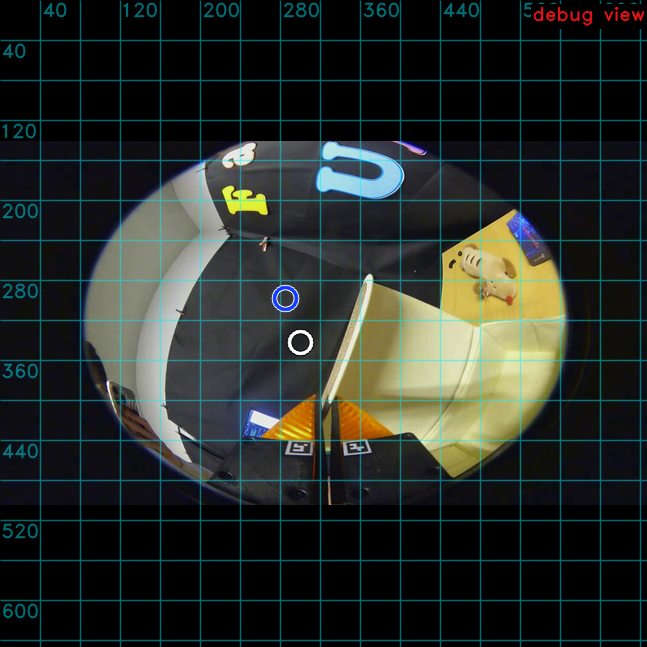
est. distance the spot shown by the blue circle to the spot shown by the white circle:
31 centimetres
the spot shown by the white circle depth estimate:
88 centimetres
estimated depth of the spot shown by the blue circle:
93 centimetres
